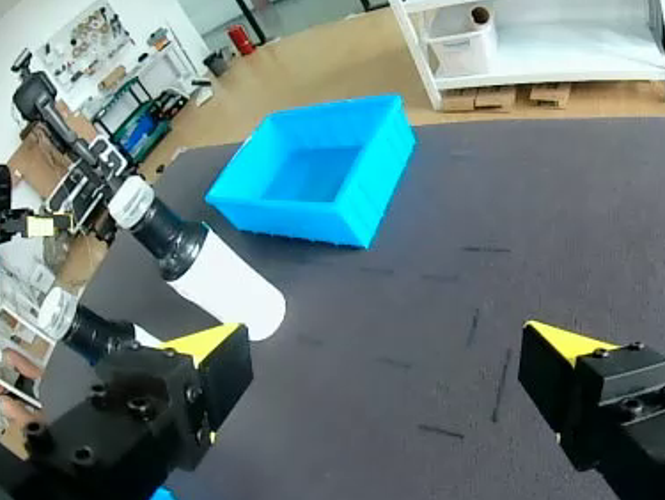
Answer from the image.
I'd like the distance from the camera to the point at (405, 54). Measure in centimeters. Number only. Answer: 226.4
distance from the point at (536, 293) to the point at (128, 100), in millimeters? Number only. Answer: 4707
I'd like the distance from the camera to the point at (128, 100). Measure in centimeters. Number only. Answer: 375.3
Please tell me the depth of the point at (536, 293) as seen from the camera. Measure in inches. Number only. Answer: 10.5
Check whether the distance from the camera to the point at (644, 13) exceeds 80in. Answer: Nope
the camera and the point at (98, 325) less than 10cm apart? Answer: Nope
